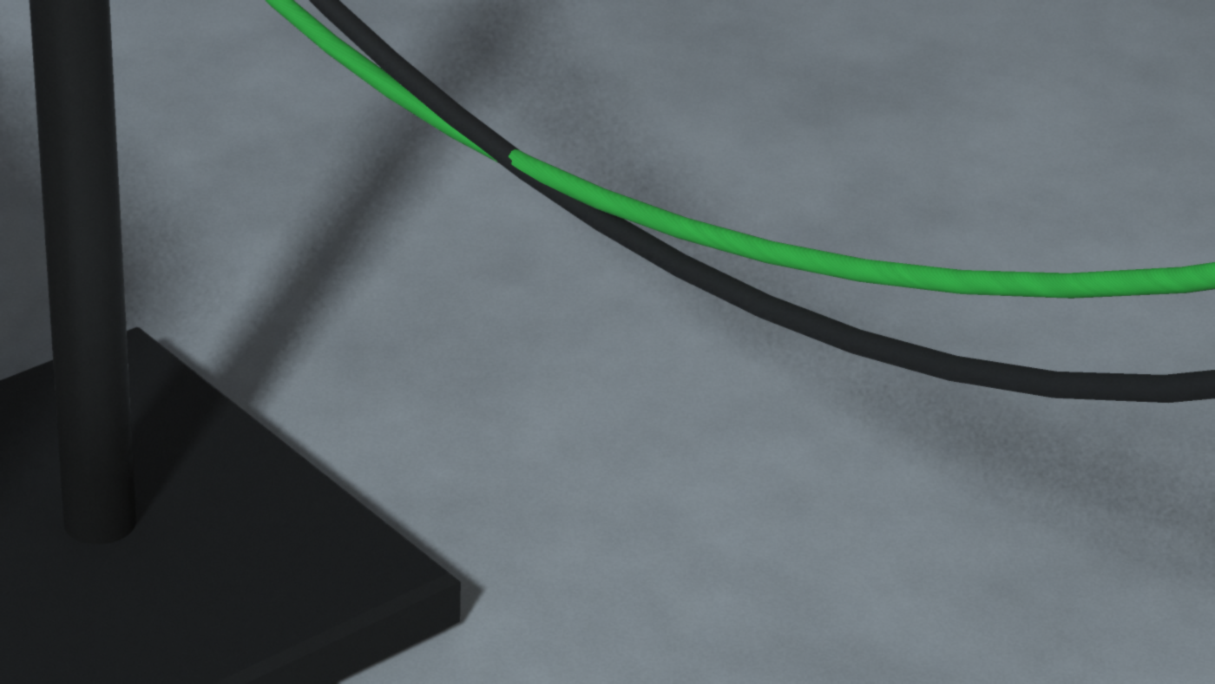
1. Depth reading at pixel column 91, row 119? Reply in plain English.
The depth is 25.8 inches.
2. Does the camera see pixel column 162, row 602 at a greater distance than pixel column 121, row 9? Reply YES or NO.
NO
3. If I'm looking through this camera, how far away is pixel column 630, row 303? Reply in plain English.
Its depth is about 32.7 inches.
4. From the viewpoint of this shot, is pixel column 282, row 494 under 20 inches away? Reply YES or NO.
NO
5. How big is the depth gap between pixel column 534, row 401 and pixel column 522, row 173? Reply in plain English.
Just about 9.8 inches.
